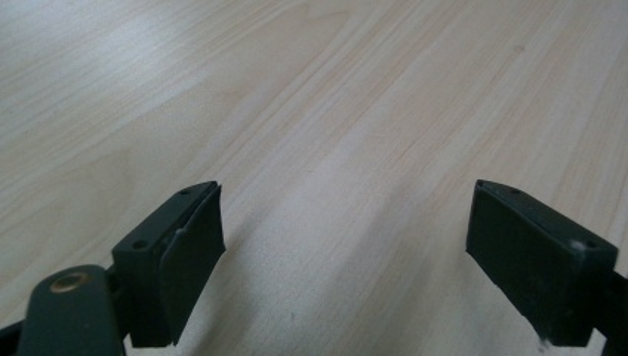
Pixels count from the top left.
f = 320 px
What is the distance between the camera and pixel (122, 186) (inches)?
The depth is 4.9 inches.
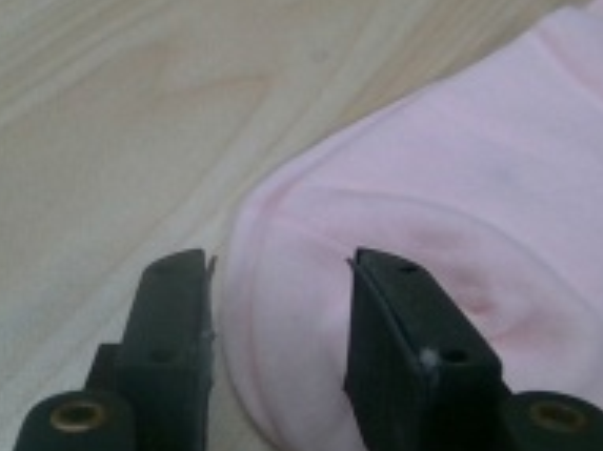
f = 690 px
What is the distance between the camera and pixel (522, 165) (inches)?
The depth is 5.2 inches.
